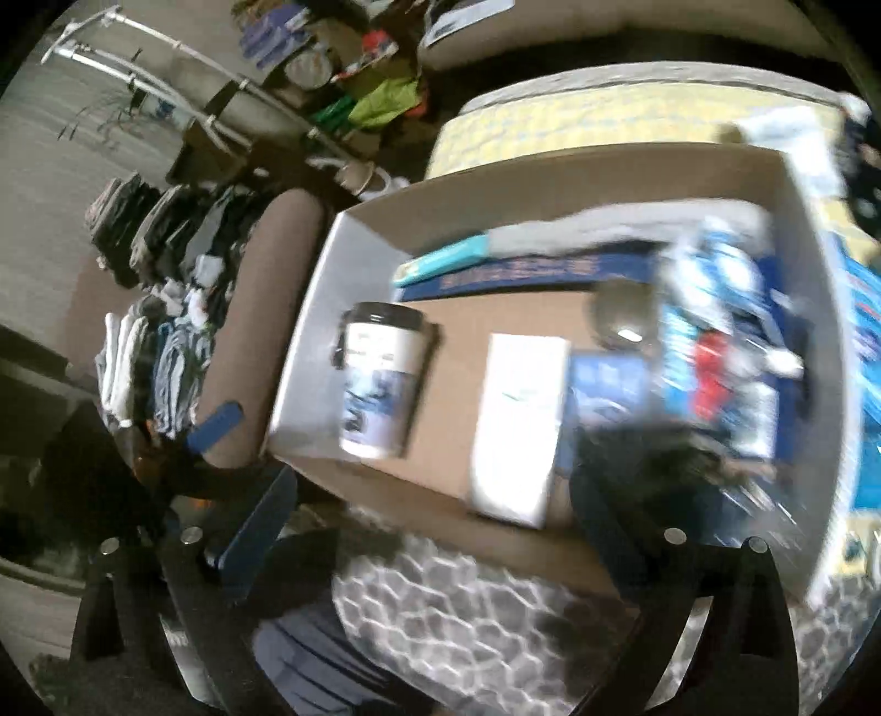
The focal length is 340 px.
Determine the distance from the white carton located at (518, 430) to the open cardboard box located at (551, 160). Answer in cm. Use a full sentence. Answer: The vector from the white carton to the open cardboard box has a length of 18.9 centimetres.
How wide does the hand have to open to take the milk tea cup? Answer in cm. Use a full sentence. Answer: The milk tea cup has a width of 7.2 centimetres.
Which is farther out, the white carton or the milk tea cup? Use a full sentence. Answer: In terms of distance to the camera, between the white carton and the milk tea cup the larger belongs to the milk tea cup.
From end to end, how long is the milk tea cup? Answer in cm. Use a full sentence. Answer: The longest visible dimension of the milk tea cup is 13.9 centimetres.
